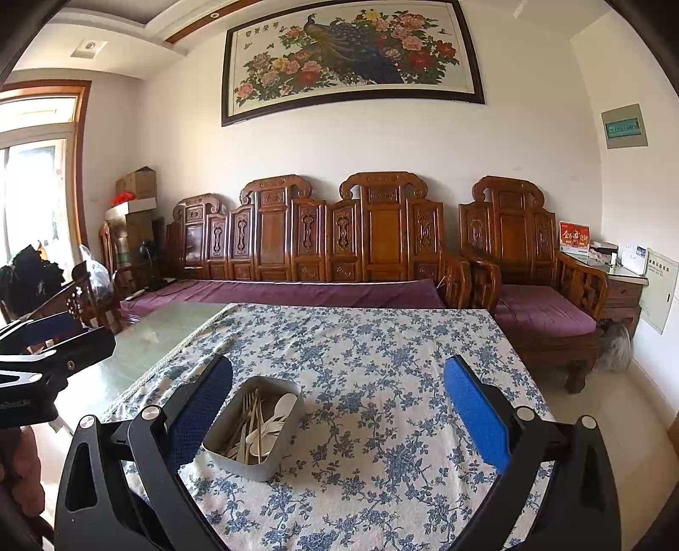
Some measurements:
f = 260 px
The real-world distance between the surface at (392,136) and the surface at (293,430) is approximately 157.4 centimetres.
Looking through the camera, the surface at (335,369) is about 60.4 centimetres away.
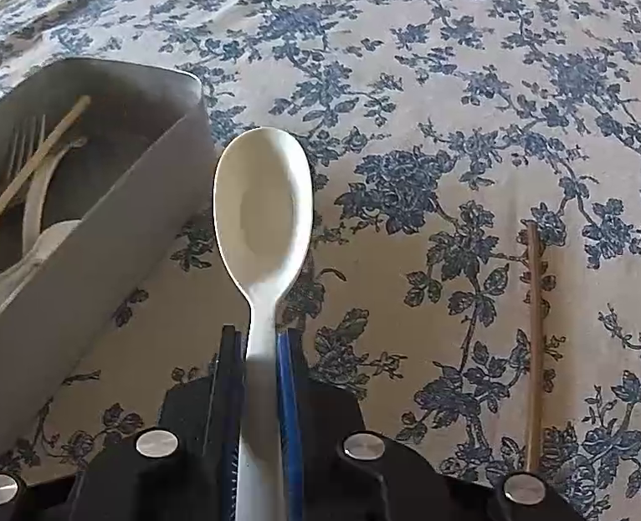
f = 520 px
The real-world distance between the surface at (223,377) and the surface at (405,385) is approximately 10.9 centimetres.
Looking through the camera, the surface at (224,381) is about 9.9 centimetres away.
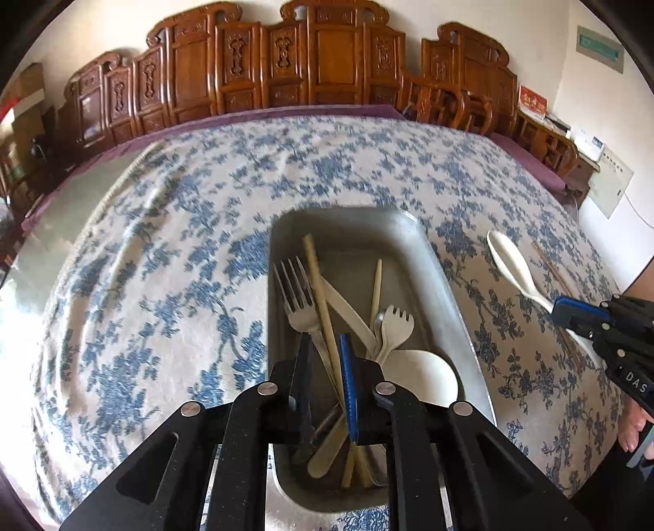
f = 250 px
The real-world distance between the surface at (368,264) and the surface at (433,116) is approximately 90.7 centimetres.
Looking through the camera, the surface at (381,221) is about 21.6 centimetres away.
